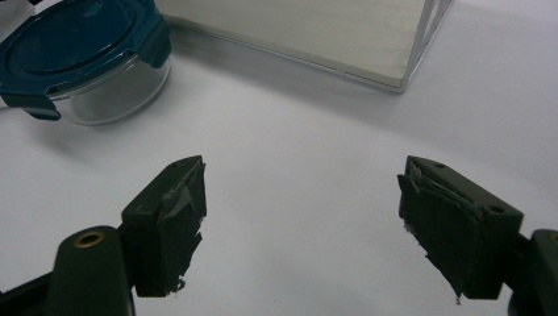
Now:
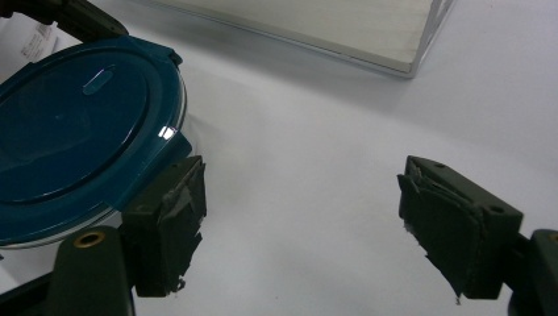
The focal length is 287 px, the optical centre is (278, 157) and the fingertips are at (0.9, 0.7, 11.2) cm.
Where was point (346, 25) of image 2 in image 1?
[340, 43]
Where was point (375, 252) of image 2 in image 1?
[372, 255]
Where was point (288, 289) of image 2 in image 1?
[286, 292]
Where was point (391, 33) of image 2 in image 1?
[382, 50]
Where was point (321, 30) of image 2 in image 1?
[316, 47]
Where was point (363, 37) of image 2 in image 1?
[356, 54]
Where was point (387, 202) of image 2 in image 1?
[382, 207]
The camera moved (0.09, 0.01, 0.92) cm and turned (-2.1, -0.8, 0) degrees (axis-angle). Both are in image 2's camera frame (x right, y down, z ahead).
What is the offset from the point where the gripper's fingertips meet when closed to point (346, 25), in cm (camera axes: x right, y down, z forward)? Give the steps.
Same point in image 1: (340, 43)
Lens distortion: small
With the camera's turn undone = (340, 43) rotated by (2.1, 0.8, 0) degrees = (345, 30)
Disparity in y = 30 - 25 = 5 px, too small to triangulate
Depth by eye ≈ 26.2 cm
Right of the camera = (x - centre x) · depth / focal length = (346 - 278) · 26.2 / 287 = 6.2 cm
Down from the camera = (y - centre y) · depth / focal length = (25 - 157) · 26.2 / 287 = -12.1 cm
From the fingertips = (right, down, depth) - fingertips = (6.2, -12.1, 26.2) - (0.9, 0.7, 11.2) = (5.3, -12.8, 15.0) cm
Between the fingers? no
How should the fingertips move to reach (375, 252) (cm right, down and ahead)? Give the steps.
Same point in image 1: (372, 255)
Lens distortion: small
With the camera's turn undone = (372, 255) rotated by (2.1, 0.8, 0) degrees = (375, 244)
Disparity in y = 244 - 252 = -8 px, too small to triangulate
Depth by eye ≈ 17.3 cm
Right of the camera = (x - centre x) · depth / focal length = (375 - 278) · 17.3 / 287 = 5.8 cm
Down from the camera = (y - centre y) · depth / focal length = (252 - 157) · 17.3 / 287 = 5.7 cm
From the fingertips = (right, down, depth) - fingertips = (5.8, 5.7, 17.3) - (0.9, 0.7, 11.2) = (4.9, 5.0, 6.1) cm
Between the fingers? no
